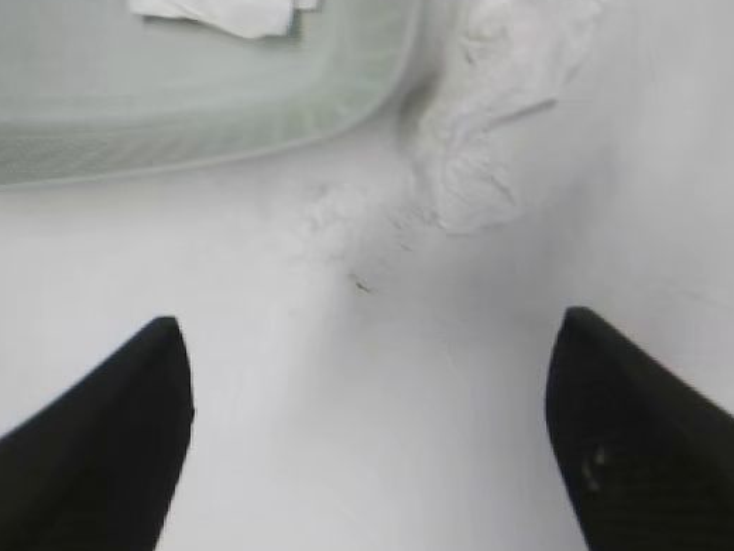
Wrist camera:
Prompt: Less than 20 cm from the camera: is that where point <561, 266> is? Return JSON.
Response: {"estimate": false}

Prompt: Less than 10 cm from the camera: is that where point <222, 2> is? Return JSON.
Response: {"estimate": false}

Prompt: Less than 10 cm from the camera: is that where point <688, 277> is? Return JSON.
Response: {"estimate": false}

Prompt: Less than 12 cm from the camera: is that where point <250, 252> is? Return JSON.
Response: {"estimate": false}

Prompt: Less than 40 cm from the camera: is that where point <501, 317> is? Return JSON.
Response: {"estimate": true}

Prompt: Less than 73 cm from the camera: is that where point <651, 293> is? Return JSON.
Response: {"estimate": true}

